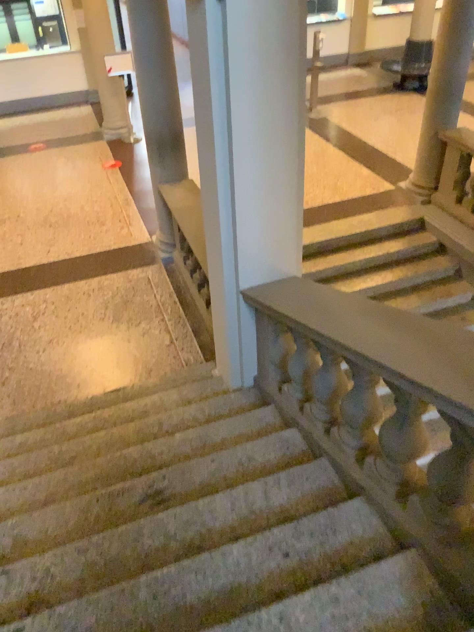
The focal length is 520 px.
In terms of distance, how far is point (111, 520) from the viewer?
244 centimetres

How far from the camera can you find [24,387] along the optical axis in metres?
4.32

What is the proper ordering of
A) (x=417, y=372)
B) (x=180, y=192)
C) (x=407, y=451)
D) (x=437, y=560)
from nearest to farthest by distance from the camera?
(x=417, y=372)
(x=437, y=560)
(x=407, y=451)
(x=180, y=192)

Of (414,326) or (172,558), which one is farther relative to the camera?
(172,558)

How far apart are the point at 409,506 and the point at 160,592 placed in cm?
97

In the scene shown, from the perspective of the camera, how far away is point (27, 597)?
2.05 metres

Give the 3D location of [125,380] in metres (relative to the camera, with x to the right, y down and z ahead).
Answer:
(-0.91, 0.58, 4.31)

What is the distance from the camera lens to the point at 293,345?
9.89ft

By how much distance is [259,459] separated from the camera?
2779 millimetres

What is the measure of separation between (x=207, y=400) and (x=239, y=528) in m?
1.44

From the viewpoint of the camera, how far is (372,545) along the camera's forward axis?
200cm

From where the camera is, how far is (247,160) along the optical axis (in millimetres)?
2604

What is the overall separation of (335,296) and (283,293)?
0.92 feet

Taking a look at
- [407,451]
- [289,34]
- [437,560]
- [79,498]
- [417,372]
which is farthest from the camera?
[79,498]

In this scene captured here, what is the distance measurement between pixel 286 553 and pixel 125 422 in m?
1.80

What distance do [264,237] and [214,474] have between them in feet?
4.25

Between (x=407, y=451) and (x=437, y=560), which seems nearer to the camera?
(x=437, y=560)

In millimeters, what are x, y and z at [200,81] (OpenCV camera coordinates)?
(-167, -1061, 2436)

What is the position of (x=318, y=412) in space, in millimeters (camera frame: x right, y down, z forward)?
(425, 531, 2695)

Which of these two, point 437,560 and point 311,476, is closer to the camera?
point 437,560

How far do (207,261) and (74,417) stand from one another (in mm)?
1498

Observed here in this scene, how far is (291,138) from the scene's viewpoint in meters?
2.60

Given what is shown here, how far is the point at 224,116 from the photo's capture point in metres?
2.51
